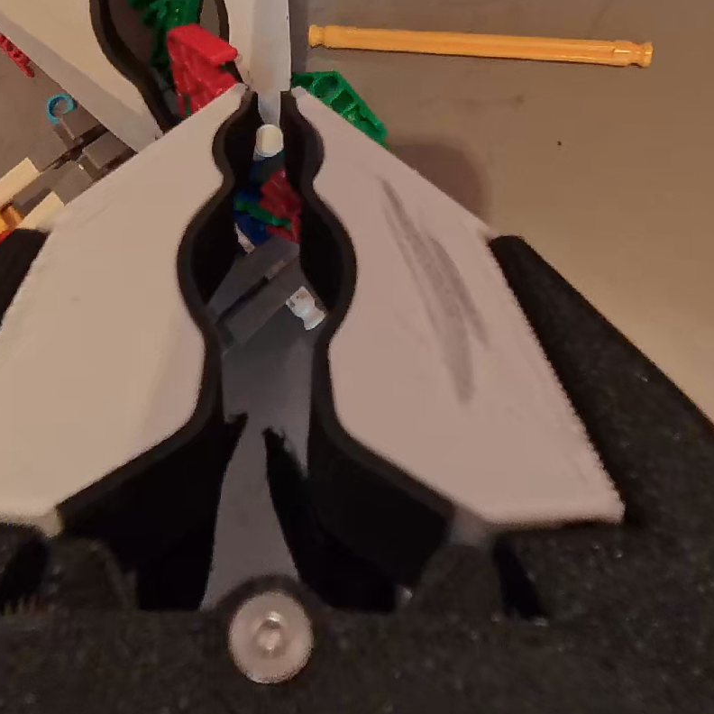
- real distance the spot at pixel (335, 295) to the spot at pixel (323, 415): 0.033 meters
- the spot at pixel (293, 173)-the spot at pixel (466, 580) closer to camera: The spot at pixel (466, 580)
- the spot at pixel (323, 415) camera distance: 0.077 meters
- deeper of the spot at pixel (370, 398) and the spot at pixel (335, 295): The spot at pixel (335, 295)
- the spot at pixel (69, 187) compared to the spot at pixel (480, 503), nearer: The spot at pixel (480, 503)
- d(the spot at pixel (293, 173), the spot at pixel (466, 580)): 0.084 meters
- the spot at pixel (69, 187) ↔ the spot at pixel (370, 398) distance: 0.147 meters
